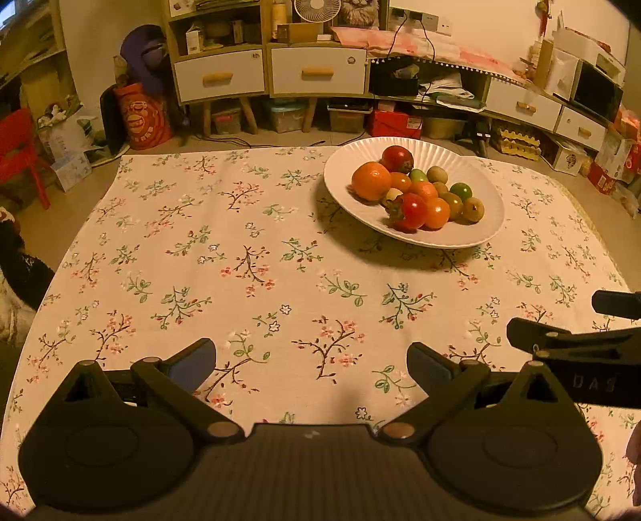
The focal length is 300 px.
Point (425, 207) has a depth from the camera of 10 inches.
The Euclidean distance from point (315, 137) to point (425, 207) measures 41 inches.
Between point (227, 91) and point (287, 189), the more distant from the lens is point (227, 91).
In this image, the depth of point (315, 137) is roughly 46 inches.
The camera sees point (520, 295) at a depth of 10 inches.
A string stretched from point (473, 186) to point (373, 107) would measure 39 inches.
